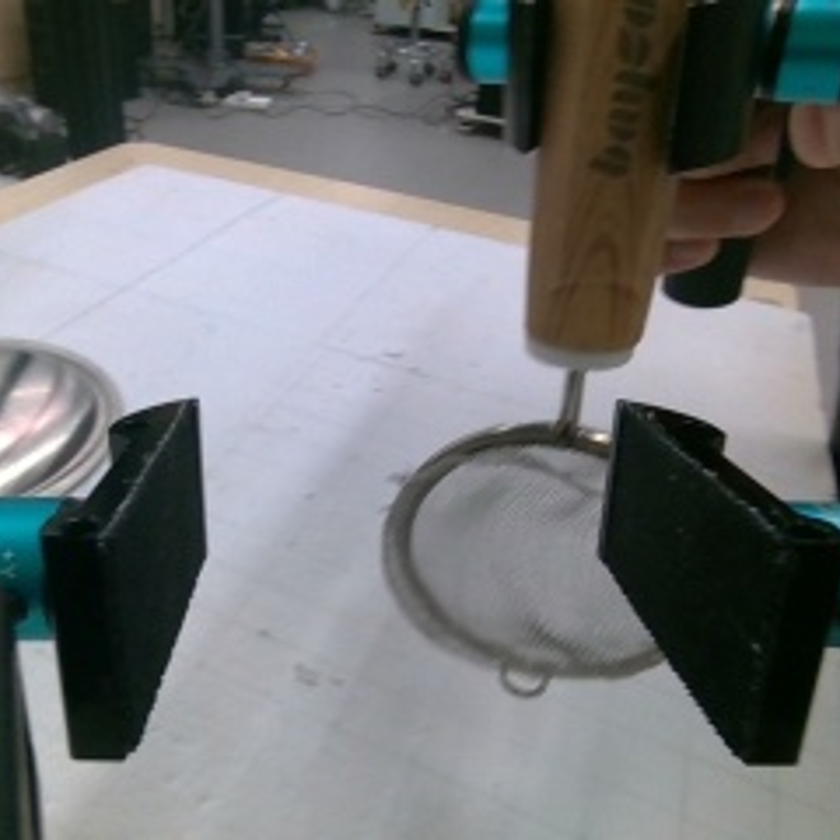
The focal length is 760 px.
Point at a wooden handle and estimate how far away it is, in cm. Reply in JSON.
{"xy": [603, 197], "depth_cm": 11.3}
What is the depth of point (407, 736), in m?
0.224
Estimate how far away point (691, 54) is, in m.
0.105
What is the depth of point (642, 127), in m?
0.108
